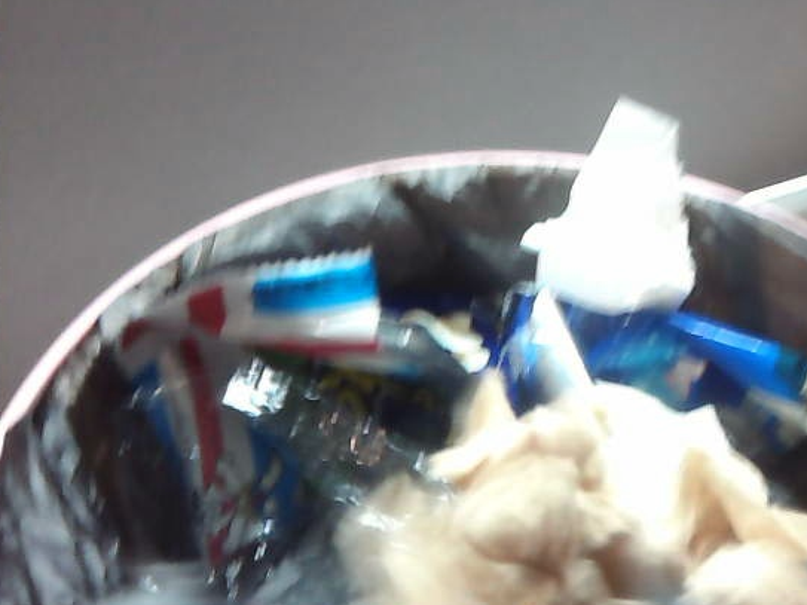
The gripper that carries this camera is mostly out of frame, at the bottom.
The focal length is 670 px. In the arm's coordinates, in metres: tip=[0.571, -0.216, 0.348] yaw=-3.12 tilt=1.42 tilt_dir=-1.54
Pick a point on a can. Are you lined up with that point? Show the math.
Can: pixel (287, 198)
Going straight down, the gripper lands: below the image
Gap right in the image ≈ -0.059 m
Gap up in the image ≈ 0.155 m
Image right, in the arm's axes = (cos(yaw), sin(yaw)) = (cos(-3.12), sin(-3.12)) = (-1.000, -0.022)
Image up, in the arm's axes = (-sin(yaw), cos(yaw)) = (0.022, -1.000)
Move = gap right × image right + gap up × image up = -0.059 × (-1.000, -0.022) + 0.155 × (0.022, -1.000) = (0.062, -0.154) m
Goal = tip + move = (0.571, -0.216) + (0.062, -0.154) = (0.633, -0.370) m
Length of the move = √(0.062² + (-0.154)²) = 0.166 m
Lined up (within 0.02 m)? 0.166 ≥ 0.02, so no
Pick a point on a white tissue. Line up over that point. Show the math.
White tissue: pixel (621, 220)
Going straight down, the gripper lands: below the image
Gap right in the image ≈ 0.056 m
Gap up in the image ≈ 0.156 m
Image right, in the arm's axes = (cos(yaw), sin(yaw)) = (cos(-3.12), sin(-3.12)) = (-1.000, -0.022)
Image up, in the arm's axes = (-sin(yaw), cos(yaw)) = (0.022, -1.000)
Move = gap right × image right + gap up × image up = 0.056 × (-1.000, -0.022) + 0.156 × (0.022, -1.000) = (-0.053, -0.157) m
Goal = tip + move = (0.571, -0.216) + (-0.053, -0.157) = (0.518, -0.373) m
Length of the move = √((-0.053)² + (-0.157)²) = 0.166 m
Lined up before moving (within 0.02 m)? 0.166 ≥ 0.02, so no
